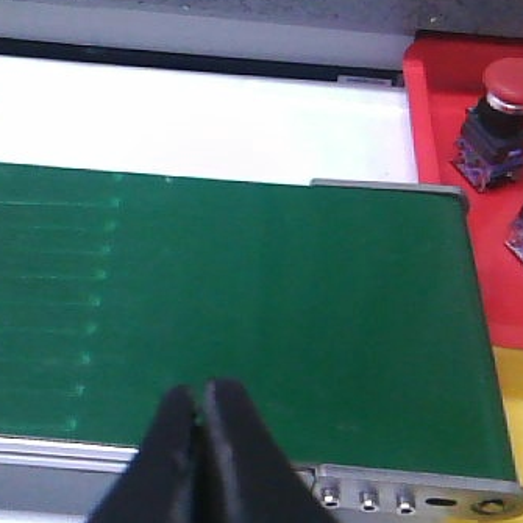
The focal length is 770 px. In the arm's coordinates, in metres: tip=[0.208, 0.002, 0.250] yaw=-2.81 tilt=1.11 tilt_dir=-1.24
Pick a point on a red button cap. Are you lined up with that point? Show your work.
Red button cap: pixel (517, 80)
Going straight down, the gripper lands: below the picture
Error right in the picture ~ 0.173 m
Error up in the picture ~ 0.301 m
Picture right, in the arm's axes = (cos(yaw), sin(yaw)) = (cos(-2.81), sin(-2.81)) = (-0.946, -0.326)
Picture up, in the arm's axes = (-sin(yaw), cos(yaw)) = (0.326, -0.946)
Move = error right * picture right + error up * picture up = 0.173 * (-0.946, -0.326) + 0.301 * (0.326, -0.946) = (-0.066, -0.341) m
New position = tip + move = (0.208, 0.002) + (-0.066, -0.341) = (0.142, -0.339) m
Length of the move = sqrt((-0.066)**2 + (-0.341)**2) = 0.347 m
Lined up (within 0.02 m)? 0.347 >= 0.02, so no
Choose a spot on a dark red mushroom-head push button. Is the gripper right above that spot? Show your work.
Dark red mushroom-head push button: pixel (495, 141)
Going straight down, the gripper lands: below the picture
Error right in the picture ~ 0.169 m
Error up in the picture ~ 0.294 m
Picture right, in the arm's axes = (cos(yaw), sin(yaw)) = (cos(-2.81), sin(-2.81)) = (-0.946, -0.326)
Picture up, in the arm's axes = (-sin(yaw), cos(yaw)) = (0.326, -0.946)
Move = error right * picture right + error up * picture up = 0.169 * (-0.946, -0.326) + 0.294 * (0.326, -0.946) = (-0.064, -0.333) m
New position = tip + move = (0.208, 0.002) + (-0.064, -0.333) = (0.144, -0.331) m
Length of the move = sqrt((-0.064)**2 + (-0.333)**2) = 0.339 m
Lined up (within 0.02 m)? 0.339 >= 0.02, so no
